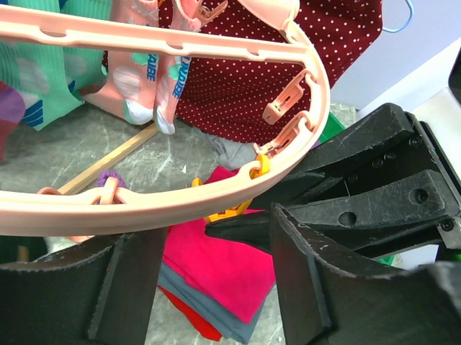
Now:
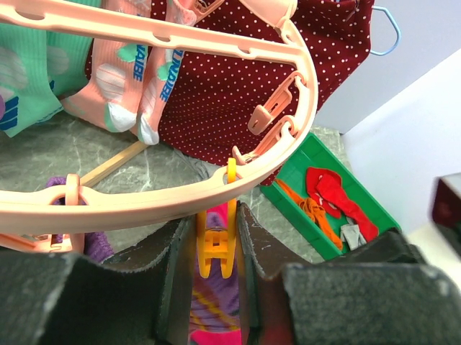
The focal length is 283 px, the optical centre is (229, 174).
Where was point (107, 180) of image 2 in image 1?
[132, 156]
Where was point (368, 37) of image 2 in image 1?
[380, 16]
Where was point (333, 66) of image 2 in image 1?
[344, 46]
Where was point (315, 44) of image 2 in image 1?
[328, 24]
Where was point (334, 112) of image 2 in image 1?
[350, 88]
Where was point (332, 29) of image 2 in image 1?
[344, 9]
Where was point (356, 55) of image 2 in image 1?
[367, 35]
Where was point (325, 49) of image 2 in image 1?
[337, 30]
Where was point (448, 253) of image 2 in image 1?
hidden
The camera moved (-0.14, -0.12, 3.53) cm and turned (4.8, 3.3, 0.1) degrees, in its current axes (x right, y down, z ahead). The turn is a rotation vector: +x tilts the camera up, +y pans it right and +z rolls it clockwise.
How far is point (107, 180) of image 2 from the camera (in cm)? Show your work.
Same point in image 1: (132, 156)
Lens distortion: small
Without the rotation = (132, 156) rotated by (-4.8, -3.3, -0.1) degrees = (114, 180)
Shift in x = 114 - 107 = 7 px, too small to triangulate
Estimated depth ≈ 52.1 cm
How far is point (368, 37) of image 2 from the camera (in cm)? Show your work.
Same point in image 1: (380, 16)
Lens distortion: small
Without the rotation = (380, 16) rotated by (-4.8, -3.3, -0.1) degrees = (354, 49)
Shift in x = 354 - 368 = -14 px
Pixels from centre = 354 - 229 = 125 px
Depth = (focal length * move right - pixels from centre * move ahead) / shift = (283 * (-0.14) - 125 * 3.53) / (-14) = (-39.62 - 441.25) / (-14) = -480.87 / (-14) = 34.3 cm
